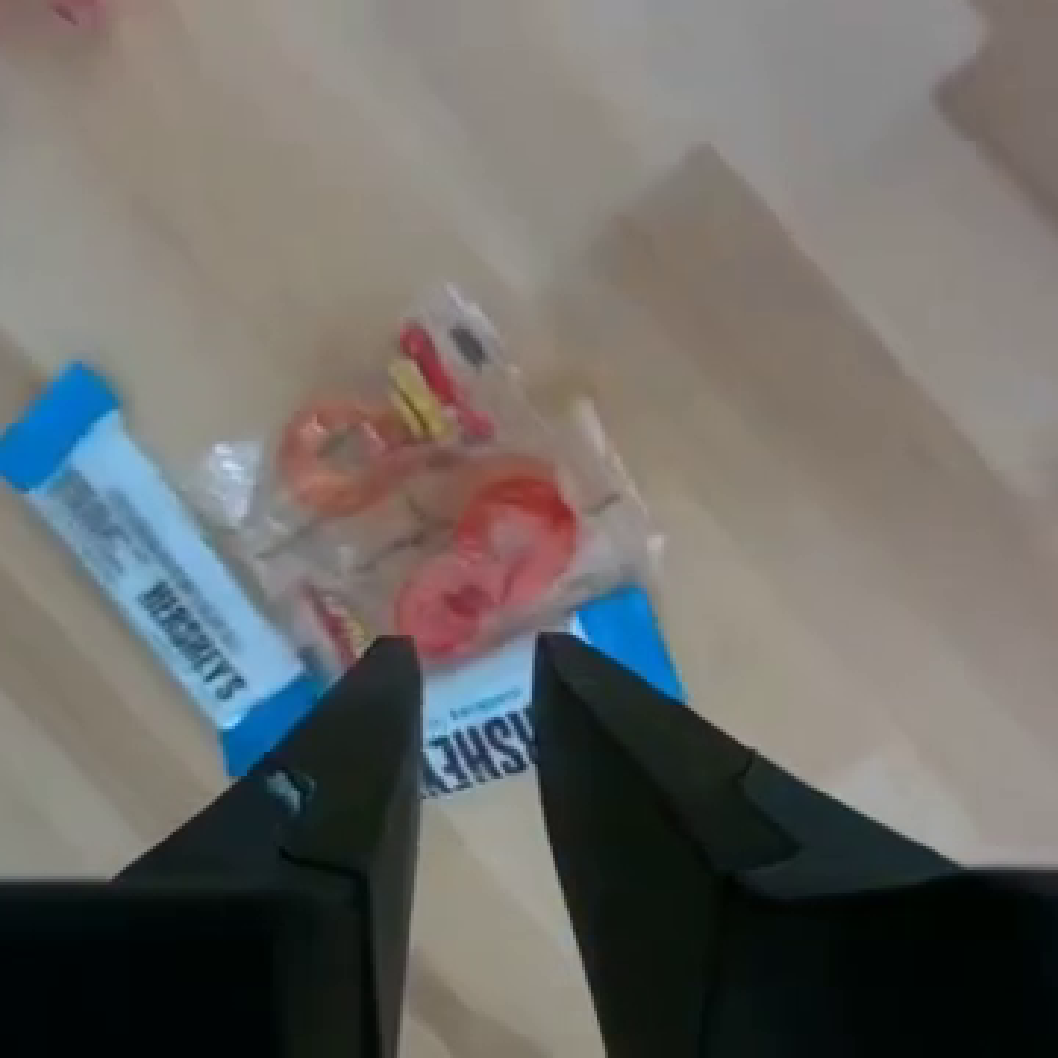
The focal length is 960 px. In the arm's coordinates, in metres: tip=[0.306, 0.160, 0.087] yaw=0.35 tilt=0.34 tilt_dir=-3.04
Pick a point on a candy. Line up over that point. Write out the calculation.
Candy: at (468, 536)
Going straight down, the gripper lands at: (606, 498)
Error right in the picture ≈ -0.026 m
Error up in the picture ≈ -0.009 m
Picture right, in the arm's axes = (cos(yaw), sin(yaw)) = (cos(0.35), sin(0.35)) = (0.939, 0.343)
Picture up, in the arm's axes = (-sin(yaw), cos(yaw)) = (-0.343, 0.939)
Move = error right * picture right + error up * picture up = -0.026 * (0.939, 0.343) + (-0.009) * (-0.343, 0.939) = (-0.021, -0.017) m
New position = tip + move = (0.306, 0.160) + (-0.021, -0.017) = (0.285, 0.143) m
Distance to move = sqrt((-0.021)^2 + (-0.017)^2) = 0.027 m
Already lined up (within 0.02 m)? 0.027 >= 0.02, so no
